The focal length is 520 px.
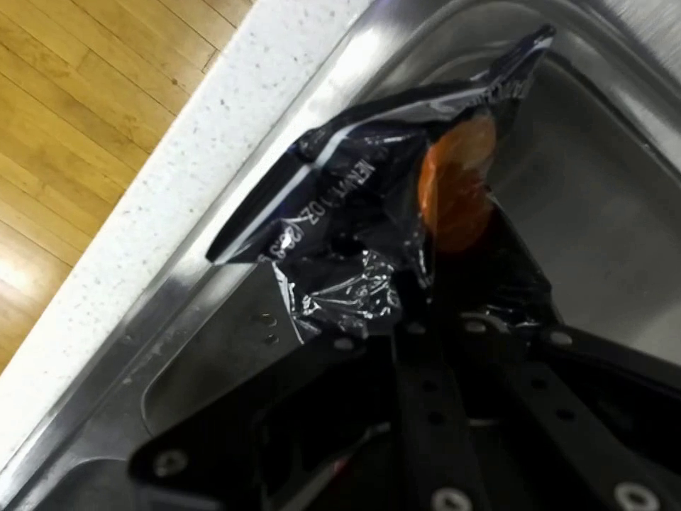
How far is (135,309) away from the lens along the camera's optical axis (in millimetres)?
295

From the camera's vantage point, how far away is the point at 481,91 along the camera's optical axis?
0.446 feet

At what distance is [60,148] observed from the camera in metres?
1.190

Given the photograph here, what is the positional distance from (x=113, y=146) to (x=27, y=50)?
25.5cm

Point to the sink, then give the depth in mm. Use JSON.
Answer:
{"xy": [622, 234], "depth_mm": 272}

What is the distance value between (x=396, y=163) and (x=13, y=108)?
129.8 centimetres

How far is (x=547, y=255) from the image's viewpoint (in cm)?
28.0

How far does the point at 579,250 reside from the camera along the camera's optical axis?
0.912ft

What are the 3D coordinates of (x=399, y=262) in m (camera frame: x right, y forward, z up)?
(0.016, 0.148, -0.002)

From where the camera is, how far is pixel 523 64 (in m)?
0.141

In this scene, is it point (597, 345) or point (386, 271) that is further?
point (386, 271)

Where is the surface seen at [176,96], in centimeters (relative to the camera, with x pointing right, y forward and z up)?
(-35.7, 112.4, 34.8)

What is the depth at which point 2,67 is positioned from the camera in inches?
43.57

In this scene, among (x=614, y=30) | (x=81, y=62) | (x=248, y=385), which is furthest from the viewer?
(x=81, y=62)

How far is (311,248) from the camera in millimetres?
152

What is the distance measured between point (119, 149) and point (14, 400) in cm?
96.4

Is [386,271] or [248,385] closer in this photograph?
[248,385]

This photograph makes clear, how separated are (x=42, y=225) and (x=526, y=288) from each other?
1.388 m
